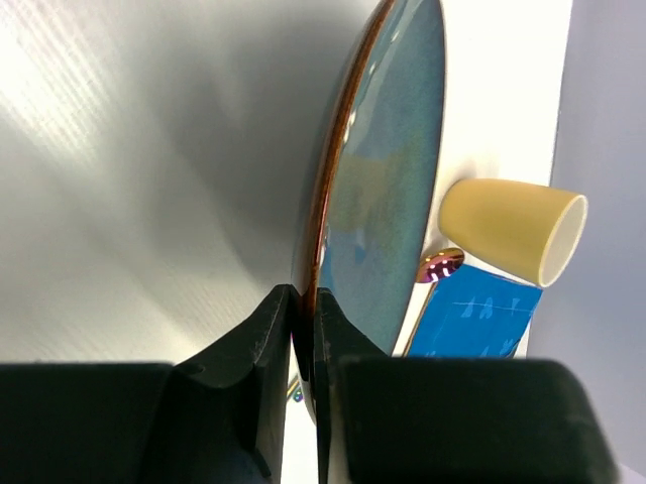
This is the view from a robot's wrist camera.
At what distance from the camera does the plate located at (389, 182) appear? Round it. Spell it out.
twenty-two centimetres
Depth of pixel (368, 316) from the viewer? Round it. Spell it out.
twenty-four centimetres
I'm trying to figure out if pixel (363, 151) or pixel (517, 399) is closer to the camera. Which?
pixel (517, 399)
